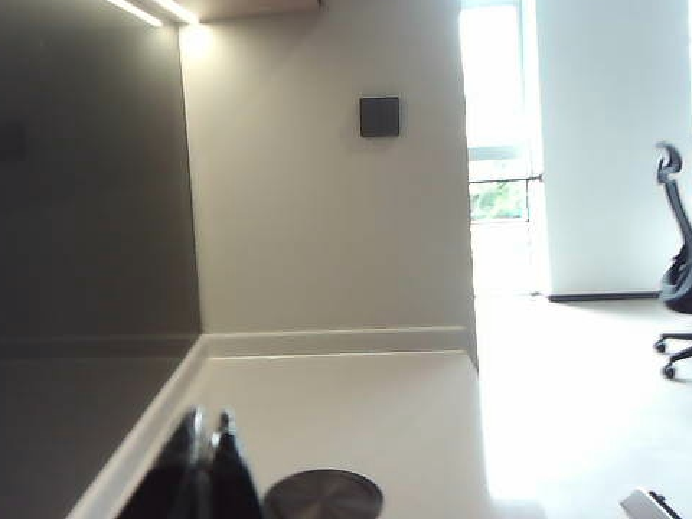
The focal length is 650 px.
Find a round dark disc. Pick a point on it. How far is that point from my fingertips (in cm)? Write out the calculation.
Where the fingertips would meet: at (207, 437), depth: about 9.5 cm
Round dark disc: at (325, 493), depth: about 93.1 cm
Ahead = object depth - fingertip depth = 93.1 - 9.5 = 83.6 cm
Right of the fingertips: about 8.5 cm
Down from the fingertips: about 41.4 cm
Total distance = sqrt(ahead^2 + right^2 + down^2) = sqrt(83.6^2 + 8.5^2 + 41.4^2) = 93.7 cm
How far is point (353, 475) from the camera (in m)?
0.97
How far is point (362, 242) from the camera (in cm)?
146.2
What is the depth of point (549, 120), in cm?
414.0
